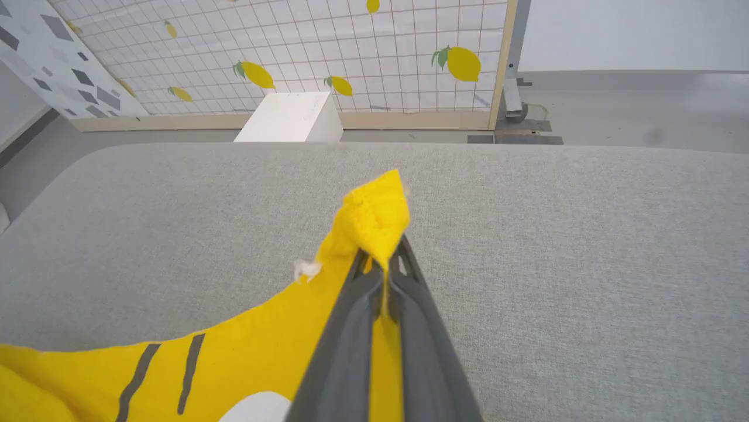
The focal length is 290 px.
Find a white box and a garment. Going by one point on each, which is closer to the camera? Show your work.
White box: at (289, 118), depth ≈ 80.8 cm
Garment: at (234, 363), depth ≈ 20.2 cm
Depths: 20.2 < 80.8
Closer to the camera: garment
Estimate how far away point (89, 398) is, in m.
0.210
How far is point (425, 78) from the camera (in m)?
0.759
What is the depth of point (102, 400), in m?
0.207
